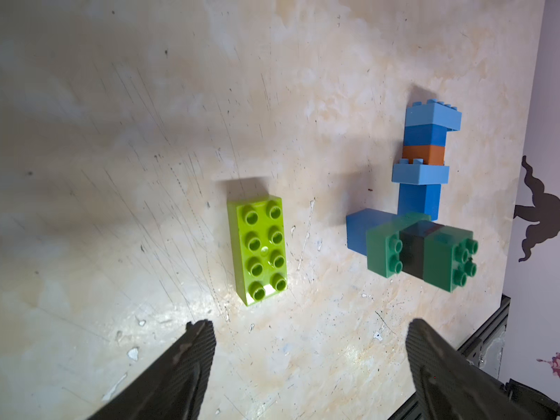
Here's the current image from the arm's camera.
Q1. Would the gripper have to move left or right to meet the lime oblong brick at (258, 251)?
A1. left

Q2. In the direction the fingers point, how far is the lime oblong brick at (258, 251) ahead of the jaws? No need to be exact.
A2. about 6 centimetres

